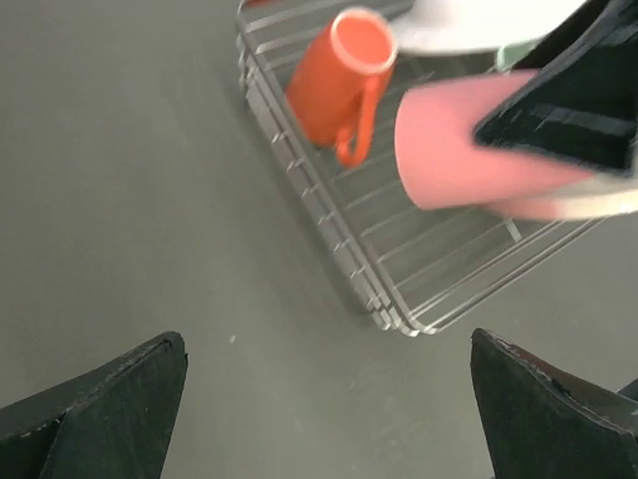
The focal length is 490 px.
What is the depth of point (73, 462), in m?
0.086
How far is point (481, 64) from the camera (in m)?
0.593
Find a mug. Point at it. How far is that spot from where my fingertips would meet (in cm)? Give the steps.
Where the fingertips would meet: at (326, 343), depth ≈ 14.9 cm
Mug: at (339, 81), depth ≈ 39.8 cm
Forward = object depth − fingertip depth = 39.8 − 14.9 = 24.9 cm
Right of the fingertips ≈ 1.3 cm
Down from the fingertips ≈ -18.1 cm
Total distance = √(forward² + right² + down²) = √(24.9² + 1.3² + (-18.1)²) = 30.8 cm
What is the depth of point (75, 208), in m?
0.421
